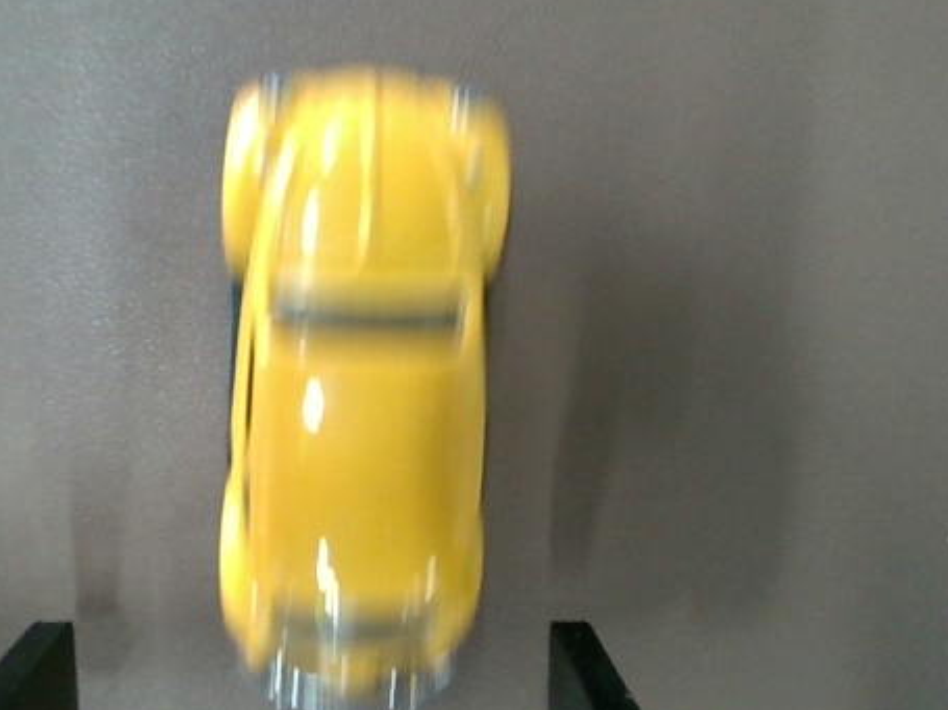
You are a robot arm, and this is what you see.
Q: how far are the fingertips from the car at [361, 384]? 7.2cm.
